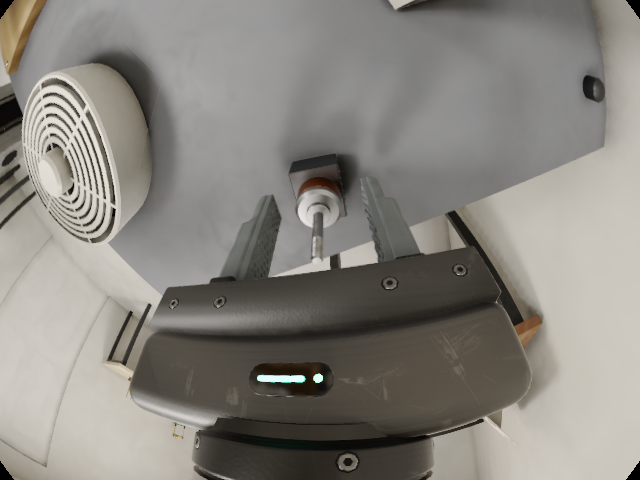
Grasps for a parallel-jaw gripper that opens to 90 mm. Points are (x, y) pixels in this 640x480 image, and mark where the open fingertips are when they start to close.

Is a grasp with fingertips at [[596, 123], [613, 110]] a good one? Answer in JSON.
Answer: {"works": false, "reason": "misses"}

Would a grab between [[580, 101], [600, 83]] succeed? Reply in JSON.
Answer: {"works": true}

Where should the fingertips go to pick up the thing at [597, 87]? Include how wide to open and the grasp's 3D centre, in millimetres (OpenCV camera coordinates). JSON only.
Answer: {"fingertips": [[583, 57], [594, 117]], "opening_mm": 66, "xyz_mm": [259, -145, 75]}

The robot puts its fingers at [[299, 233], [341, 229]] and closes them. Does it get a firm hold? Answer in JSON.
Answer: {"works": true}

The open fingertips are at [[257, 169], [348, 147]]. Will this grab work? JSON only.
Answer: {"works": false, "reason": "misses"}

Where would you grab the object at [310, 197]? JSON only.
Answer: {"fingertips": [[292, 220], [344, 222]]}

